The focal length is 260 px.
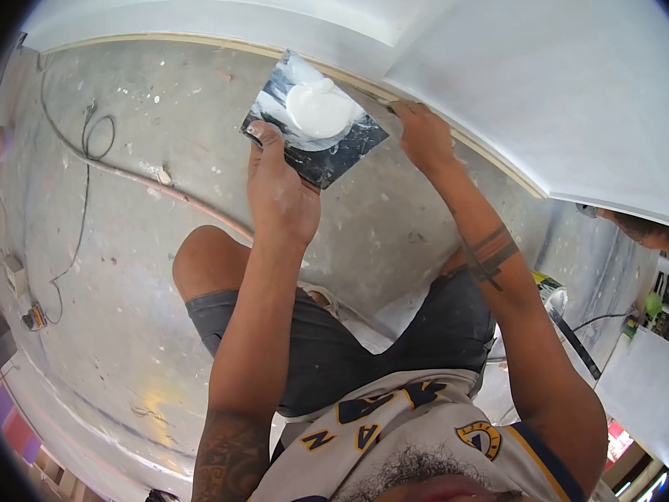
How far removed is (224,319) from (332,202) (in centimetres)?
35.6

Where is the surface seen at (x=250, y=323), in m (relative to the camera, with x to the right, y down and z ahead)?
(-0.089, 0.076, 0.253)

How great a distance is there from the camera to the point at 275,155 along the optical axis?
226 mm

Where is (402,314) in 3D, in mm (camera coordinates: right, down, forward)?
(188, 178, 684)

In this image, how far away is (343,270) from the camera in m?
0.62

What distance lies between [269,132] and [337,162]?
8.6 centimetres

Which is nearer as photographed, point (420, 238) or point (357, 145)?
point (357, 145)

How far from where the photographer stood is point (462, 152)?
58.4 cm

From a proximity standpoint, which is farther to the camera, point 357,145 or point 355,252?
point 355,252

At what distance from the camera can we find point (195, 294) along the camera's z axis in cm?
29.9

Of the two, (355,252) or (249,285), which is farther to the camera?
(355,252)

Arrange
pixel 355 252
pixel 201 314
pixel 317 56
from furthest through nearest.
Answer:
pixel 355 252, pixel 317 56, pixel 201 314

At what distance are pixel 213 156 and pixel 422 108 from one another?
45.3cm

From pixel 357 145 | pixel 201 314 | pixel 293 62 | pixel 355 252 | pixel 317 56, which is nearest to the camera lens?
pixel 293 62

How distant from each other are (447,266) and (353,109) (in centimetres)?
48.1

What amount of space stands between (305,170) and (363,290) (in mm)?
430

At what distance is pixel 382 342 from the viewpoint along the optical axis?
0.69m

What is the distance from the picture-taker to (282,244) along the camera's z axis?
0.24 m

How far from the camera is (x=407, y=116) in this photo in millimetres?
356

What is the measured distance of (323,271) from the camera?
0.61 meters

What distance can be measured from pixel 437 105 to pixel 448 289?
0.40 meters

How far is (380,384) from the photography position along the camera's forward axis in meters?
0.37

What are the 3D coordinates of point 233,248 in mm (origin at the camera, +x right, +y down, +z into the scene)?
(-133, -3, 320)
